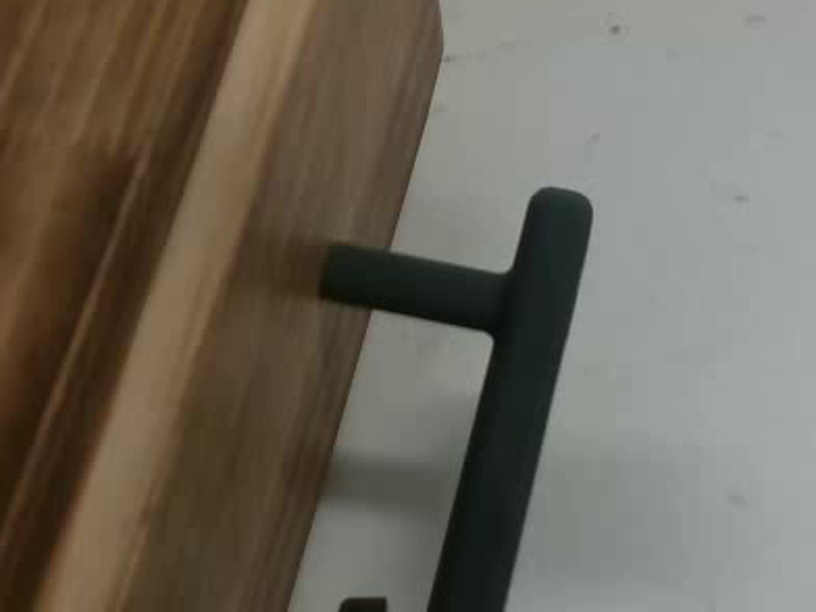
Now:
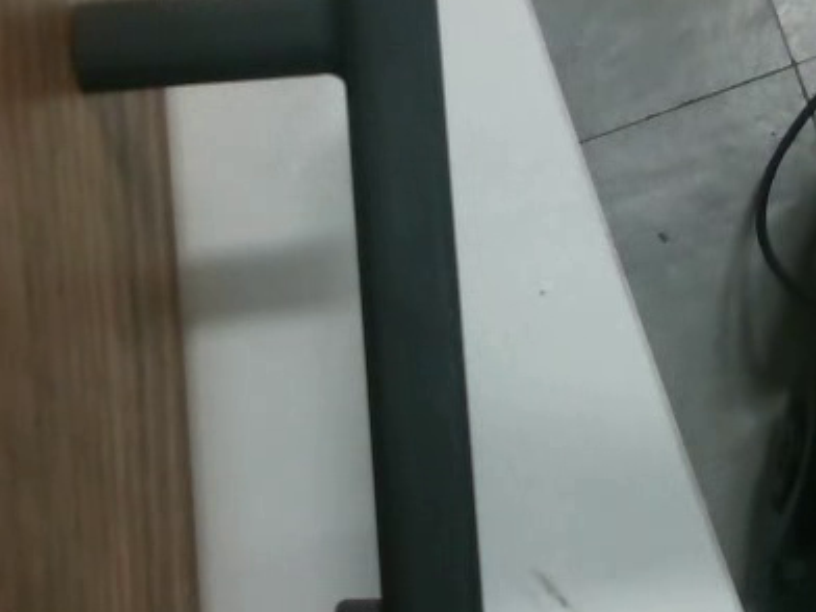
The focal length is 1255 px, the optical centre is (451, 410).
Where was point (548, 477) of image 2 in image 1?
out of view
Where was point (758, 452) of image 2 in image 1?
out of view
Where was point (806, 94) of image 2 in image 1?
out of view
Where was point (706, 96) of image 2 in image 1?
out of view
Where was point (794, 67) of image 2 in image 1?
out of view
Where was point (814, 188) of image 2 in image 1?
out of view
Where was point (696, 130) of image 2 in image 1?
out of view
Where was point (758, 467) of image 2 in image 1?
out of view
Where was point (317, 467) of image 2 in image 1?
out of view
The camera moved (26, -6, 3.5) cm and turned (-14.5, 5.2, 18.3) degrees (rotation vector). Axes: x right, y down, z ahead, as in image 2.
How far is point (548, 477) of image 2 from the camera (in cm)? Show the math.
Same point in image 1: out of view, so can't triangulate
Estimated depth ≈ 24.6 cm
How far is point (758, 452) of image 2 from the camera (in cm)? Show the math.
Same point in image 1: out of view, so can't triangulate
Estimated depth ≈ 76.8 cm
